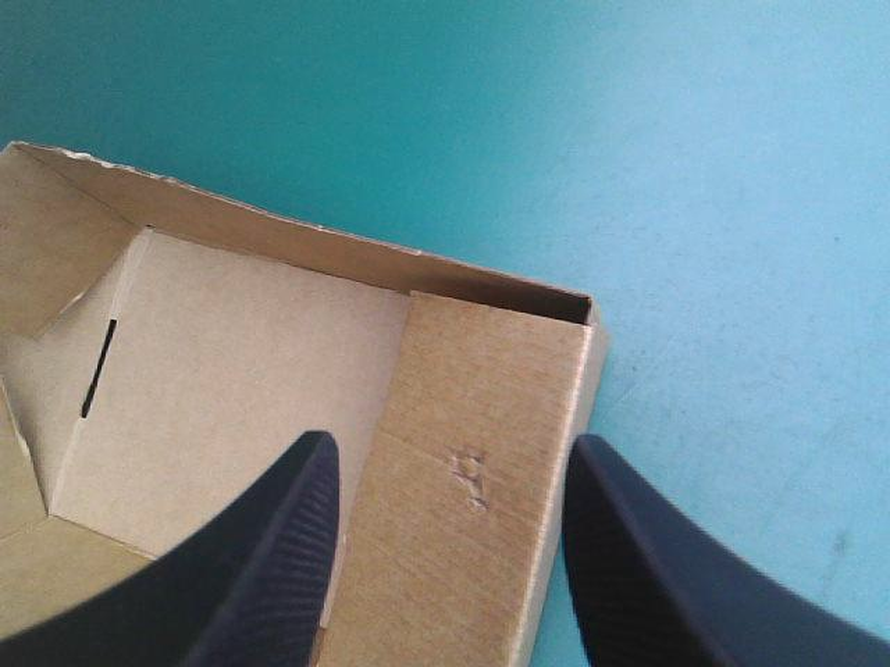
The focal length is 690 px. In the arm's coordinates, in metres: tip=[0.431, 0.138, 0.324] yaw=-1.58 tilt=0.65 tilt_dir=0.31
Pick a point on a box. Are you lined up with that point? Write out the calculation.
Box: pixel (189, 327)
Where the gripper would land if lowered straight down: (531, 481)
Gap right in the picture ≈ -0.214 m
Gap up in the picture ≈ 0.086 m
Picture right, in the arm's axes = (cos(yaw), sin(yaw)) = (cos(-1.58), sin(-1.58)) = (-0.009, -1.000)
Picture up, in the arm's axes = (-sin(yaw), cos(yaw)) = (1.000, -0.009)
Move = gap right × picture right + gap up × picture up = -0.214 × (-0.009, -1.000) + 0.086 × (1.000, -0.009) = (0.088, 0.213) m
New position = tip + move = (0.431, 0.138) + (0.088, 0.213) = (0.519, 0.351) m
Distance to move = √(0.088² + 0.213²) = 0.230 m
Lined up (within 0.02 m)? 0.230 ≥ 0.02, so no
